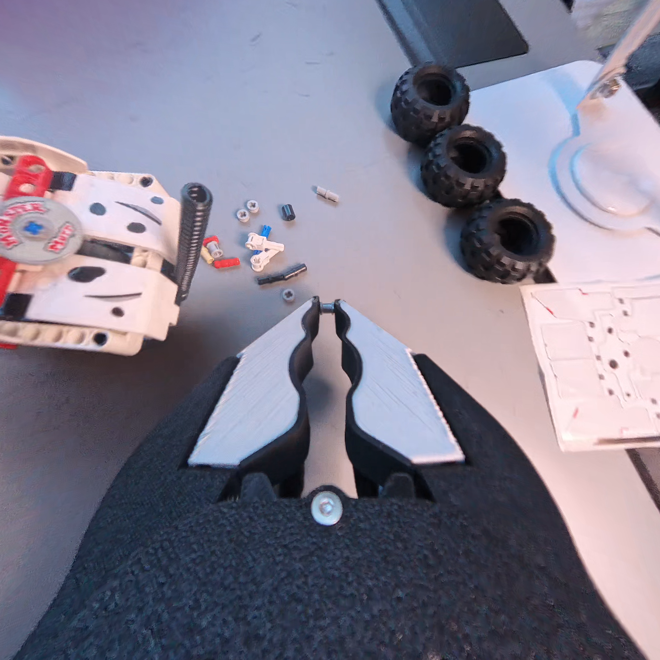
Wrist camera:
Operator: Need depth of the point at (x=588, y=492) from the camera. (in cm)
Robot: I'd say 16.4 centimeters.
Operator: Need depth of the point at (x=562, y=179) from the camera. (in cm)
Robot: I'd say 20.8 centimeters.
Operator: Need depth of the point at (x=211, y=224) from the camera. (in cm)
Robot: I'd say 18.4 centimeters.
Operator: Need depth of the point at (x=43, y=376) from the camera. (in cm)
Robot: I'd say 15.4 centimeters.
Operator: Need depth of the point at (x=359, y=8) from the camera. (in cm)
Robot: I'd say 24.1 centimeters.
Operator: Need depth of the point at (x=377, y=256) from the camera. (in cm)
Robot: I'd say 18.9 centimeters.
